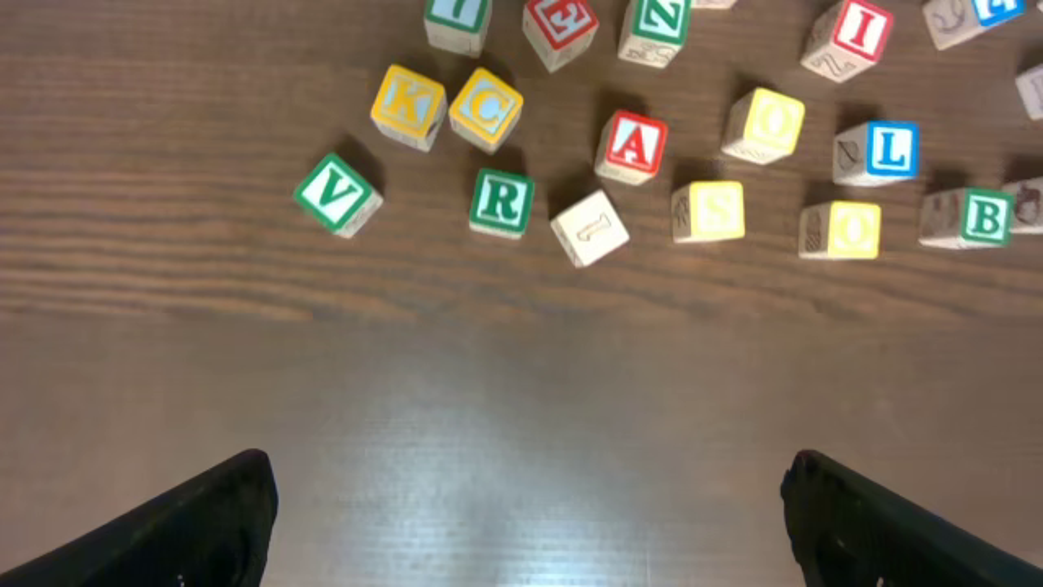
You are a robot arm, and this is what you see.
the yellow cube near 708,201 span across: 3.9 cm
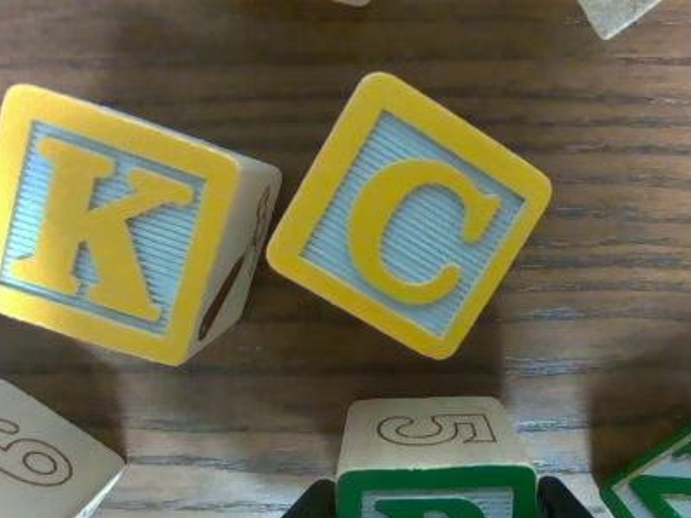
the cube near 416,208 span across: 2.9 cm
